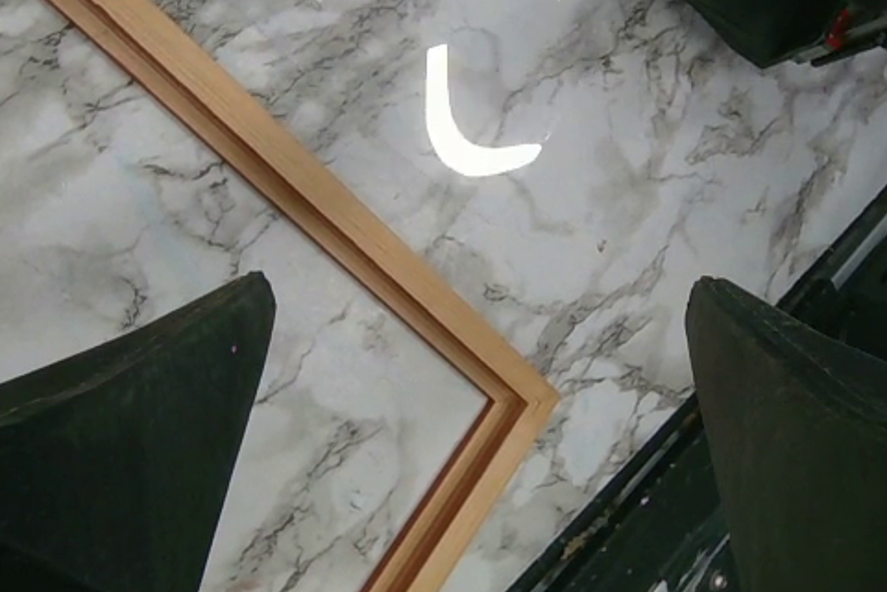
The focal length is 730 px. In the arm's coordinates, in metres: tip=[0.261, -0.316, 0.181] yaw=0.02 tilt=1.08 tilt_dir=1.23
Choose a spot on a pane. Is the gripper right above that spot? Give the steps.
Pane: pixel (74, 215)
Going straight down, the gripper lands at: (266, 288)
Error right in the picture ≈ -0.067 m
Error up in the picture ≈ 0.025 m
Picture right, in the arm's axes = (cos(yaw), sin(yaw)) = (cos(0.02), sin(0.02)) = (1.000, 0.020)
Picture up, in the arm's axes = (-sin(yaw), cos(yaw)) = (-0.020, 1.000)
Move = error right × picture right + error up × picture up = -0.067 × (1.000, 0.020) + 0.025 × (-0.020, 1.000) = (-0.068, 0.024) m
Goal = tip + move = (0.261, -0.316) + (-0.068, 0.024) = (0.193, -0.292) m
Length of the move = √((-0.068)² + 0.024²) = 0.072 m
Lined up (within 0.02 m)? 0.072 ≥ 0.02, so no
